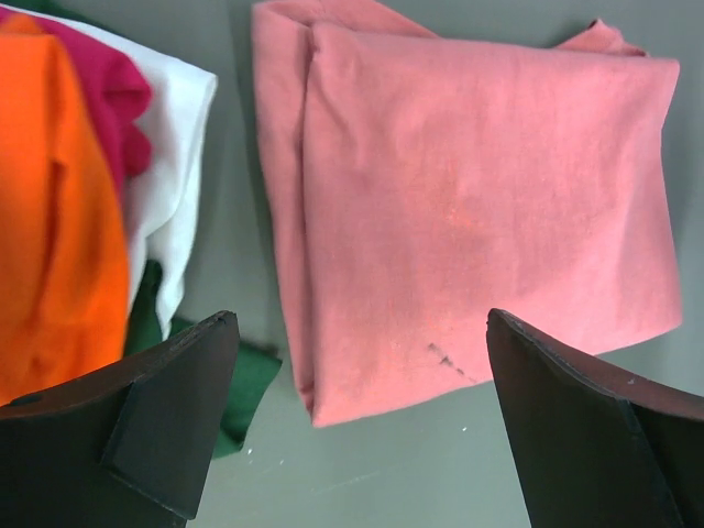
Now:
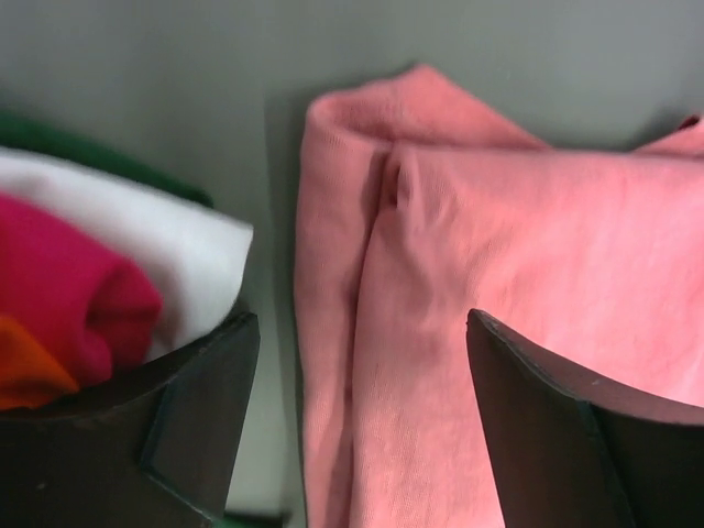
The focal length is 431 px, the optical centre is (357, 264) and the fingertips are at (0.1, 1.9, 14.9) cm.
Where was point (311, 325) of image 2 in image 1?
[270, 163]
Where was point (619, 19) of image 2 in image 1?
out of view
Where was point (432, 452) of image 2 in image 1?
[370, 263]
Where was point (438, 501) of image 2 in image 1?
[378, 303]
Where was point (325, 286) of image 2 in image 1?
[276, 130]
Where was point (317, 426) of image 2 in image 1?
[283, 254]
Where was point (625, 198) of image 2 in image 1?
[518, 72]
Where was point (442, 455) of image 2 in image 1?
[379, 266]
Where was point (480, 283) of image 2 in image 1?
[394, 129]
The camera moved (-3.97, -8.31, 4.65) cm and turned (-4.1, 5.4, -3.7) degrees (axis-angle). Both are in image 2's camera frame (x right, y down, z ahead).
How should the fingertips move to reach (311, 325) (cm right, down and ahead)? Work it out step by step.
Same point in image 1: (270, 163)
Lens distortion: small
Without the rotation = (270, 163) rotated by (4.1, -5.4, 3.7) degrees = (233, 120)
Shift in y = 120 − 325 = -205 px
Pixels from centre = 120 − 264 = -144 px
Depth = (focal length × move down − pixels from centre × move ahead) ÷ shift = (431 × (-8.31) − (-144) × 4.65) ÷ (-205) = (-3581.61 − (-669.6)) ÷ (-205) = -2912.01 ÷ (-205) = 14.2 cm
Right of the camera = (x − centre x) × depth ÷ focal length = (311 − 357) × 14.2 ÷ 431 = -1.5 cm
Down from the camera = (y − centre y) × depth ÷ focal length = (325 − 264) × 14.2 ÷ 431 = 2.0 cm
From the fingertips = (right, down, depth) − fingertips = (-1.5, 2.0, 14.2) − (0.1, 1.9, 14.9) = (-1.6, 0.1, -0.7) cm
Would closing now pinch that exact spot? yes
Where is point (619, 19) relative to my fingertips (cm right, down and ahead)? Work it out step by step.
Same point in image 1: out of view, so can't triangulate
Depth ≈ 18.5 cm
Right of the camera ≈ 11.4 cm
Down from the camera ≈ -10.7 cm
From the fingertips = (right, down, depth) − fingertips = (11.4, -10.7, 18.5) − (0.1, 1.9, 14.9) = (11.3, -12.6, 3.6) cm
Would closing now pinch that exact spot? no
